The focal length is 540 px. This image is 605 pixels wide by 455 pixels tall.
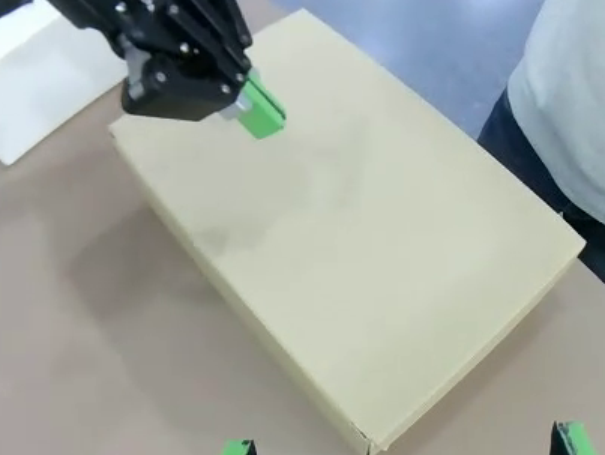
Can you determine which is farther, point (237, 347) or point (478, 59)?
point (478, 59)

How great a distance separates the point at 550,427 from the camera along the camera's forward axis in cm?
40.9

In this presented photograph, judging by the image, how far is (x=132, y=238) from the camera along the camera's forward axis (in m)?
0.534

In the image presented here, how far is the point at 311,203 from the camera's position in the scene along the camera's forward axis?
0.394 metres

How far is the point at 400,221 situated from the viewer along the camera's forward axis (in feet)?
1.249

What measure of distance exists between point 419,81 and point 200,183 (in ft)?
5.249

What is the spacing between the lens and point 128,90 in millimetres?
254

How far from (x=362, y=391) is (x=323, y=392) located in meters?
0.025

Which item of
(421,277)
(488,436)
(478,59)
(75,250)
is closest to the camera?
(421,277)

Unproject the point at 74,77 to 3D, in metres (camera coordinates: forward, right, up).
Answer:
(0.588, -0.270, 0.179)

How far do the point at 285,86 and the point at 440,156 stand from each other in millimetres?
144

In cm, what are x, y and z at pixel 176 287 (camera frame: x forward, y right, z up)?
(50.3, -12.0, -5.5)

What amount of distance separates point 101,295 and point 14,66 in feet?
0.866

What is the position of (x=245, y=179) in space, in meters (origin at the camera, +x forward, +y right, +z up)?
(0.409, -0.043, 0.036)

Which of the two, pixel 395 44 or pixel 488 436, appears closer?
pixel 488 436

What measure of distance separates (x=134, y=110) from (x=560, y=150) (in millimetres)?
508

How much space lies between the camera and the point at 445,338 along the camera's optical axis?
13.27 inches

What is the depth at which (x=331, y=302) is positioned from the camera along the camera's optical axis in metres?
0.357

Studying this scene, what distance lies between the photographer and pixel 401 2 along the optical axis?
2.080 m

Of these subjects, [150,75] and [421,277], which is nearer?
[150,75]

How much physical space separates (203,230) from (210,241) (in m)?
0.011

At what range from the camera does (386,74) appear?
1.477ft

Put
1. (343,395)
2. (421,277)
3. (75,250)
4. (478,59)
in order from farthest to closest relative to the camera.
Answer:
(478,59) > (75,250) > (421,277) > (343,395)
